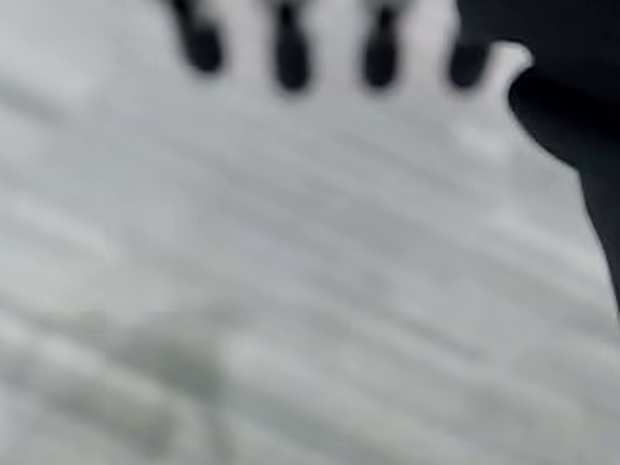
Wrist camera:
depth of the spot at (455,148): 647 mm
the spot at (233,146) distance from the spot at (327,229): 125 mm
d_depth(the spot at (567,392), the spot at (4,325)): 82 mm
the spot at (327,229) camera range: 602 mm
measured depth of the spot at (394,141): 636 mm
